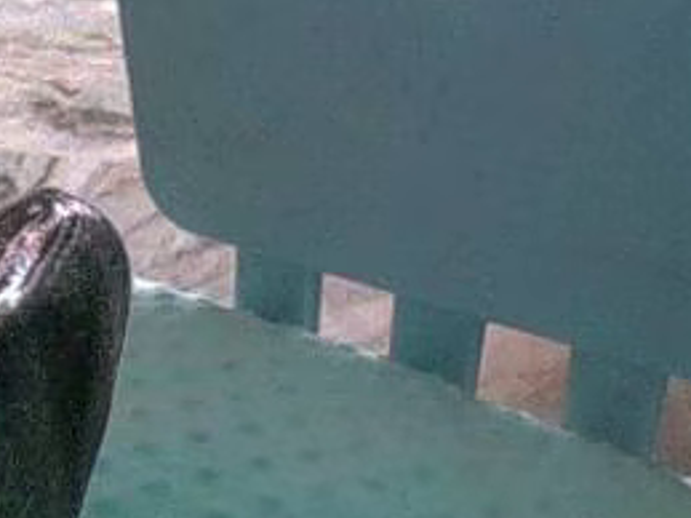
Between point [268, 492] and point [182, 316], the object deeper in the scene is point [182, 316].
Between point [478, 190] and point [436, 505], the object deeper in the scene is point [478, 190].
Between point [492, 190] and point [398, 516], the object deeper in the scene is point [492, 190].
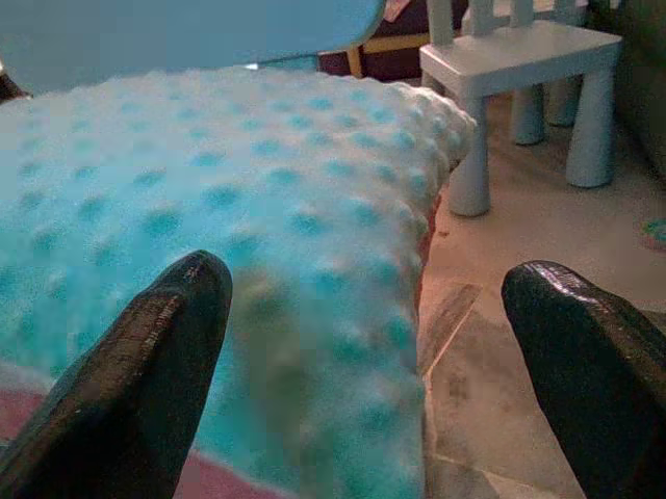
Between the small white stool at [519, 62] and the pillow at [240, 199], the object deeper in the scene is the small white stool.
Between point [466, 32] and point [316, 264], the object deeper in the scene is point [466, 32].
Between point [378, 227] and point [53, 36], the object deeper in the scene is point [53, 36].
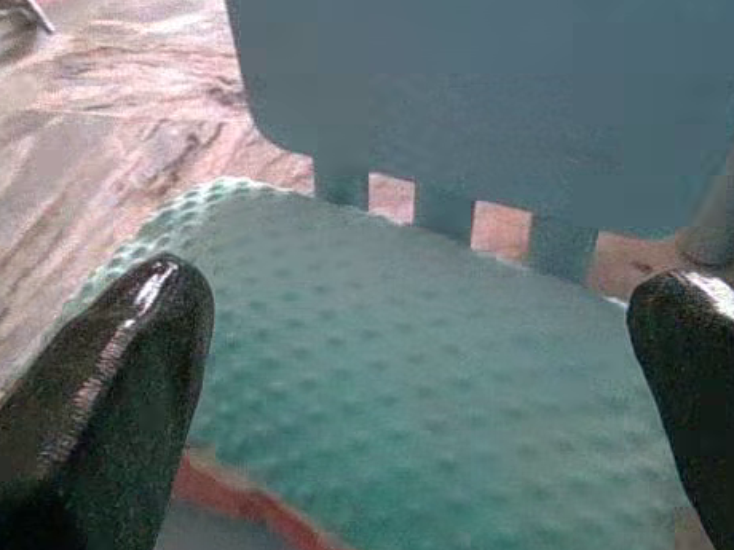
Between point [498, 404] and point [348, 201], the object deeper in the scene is point [348, 201].
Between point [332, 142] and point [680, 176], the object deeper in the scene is point [332, 142].
